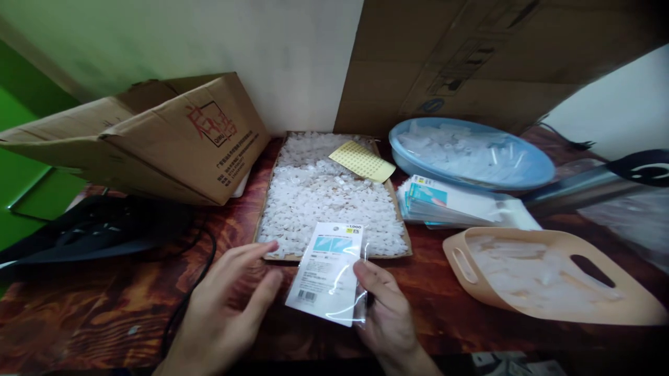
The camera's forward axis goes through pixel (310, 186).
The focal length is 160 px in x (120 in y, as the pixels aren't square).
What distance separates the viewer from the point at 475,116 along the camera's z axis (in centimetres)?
49.0

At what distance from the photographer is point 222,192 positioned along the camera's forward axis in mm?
306

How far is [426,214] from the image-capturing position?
0.981 ft

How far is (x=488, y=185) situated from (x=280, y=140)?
0.523m

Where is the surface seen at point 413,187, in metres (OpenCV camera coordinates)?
(0.205, 0.002, 0.325)

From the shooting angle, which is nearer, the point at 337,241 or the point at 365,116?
the point at 337,241

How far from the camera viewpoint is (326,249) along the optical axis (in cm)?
23.2

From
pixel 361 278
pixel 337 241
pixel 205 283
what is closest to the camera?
pixel 205 283

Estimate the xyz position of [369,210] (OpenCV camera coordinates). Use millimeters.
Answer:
(125, 67, 348)

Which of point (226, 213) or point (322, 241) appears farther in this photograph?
point (226, 213)

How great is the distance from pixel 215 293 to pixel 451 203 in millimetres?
391

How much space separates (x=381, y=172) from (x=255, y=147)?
32.4 cm

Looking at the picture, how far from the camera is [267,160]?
1.593 feet

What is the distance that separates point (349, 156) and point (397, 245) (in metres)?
0.278

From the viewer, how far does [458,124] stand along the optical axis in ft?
1.603

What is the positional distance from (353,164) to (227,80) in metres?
0.336

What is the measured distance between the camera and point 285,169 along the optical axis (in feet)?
1.356

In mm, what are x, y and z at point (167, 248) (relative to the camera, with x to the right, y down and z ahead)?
(-259, 148, 293)

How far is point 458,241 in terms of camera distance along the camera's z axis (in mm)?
270

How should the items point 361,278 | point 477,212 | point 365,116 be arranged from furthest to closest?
point 365,116 > point 477,212 > point 361,278

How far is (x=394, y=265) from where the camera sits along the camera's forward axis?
28.9cm

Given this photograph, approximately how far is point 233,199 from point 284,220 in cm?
14.9
